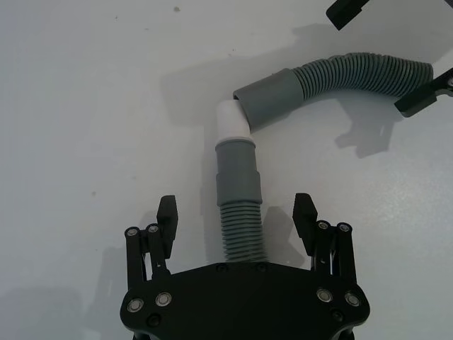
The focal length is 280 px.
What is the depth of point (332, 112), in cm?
17.1
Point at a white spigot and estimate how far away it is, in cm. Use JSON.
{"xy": [233, 119], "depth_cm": 14.3}
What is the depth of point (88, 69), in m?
0.163
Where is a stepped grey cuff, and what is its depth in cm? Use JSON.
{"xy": [237, 171], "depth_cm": 12.8}
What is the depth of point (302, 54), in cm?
18.4
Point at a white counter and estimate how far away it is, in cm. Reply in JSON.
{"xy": [85, 106], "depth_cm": 15.5}
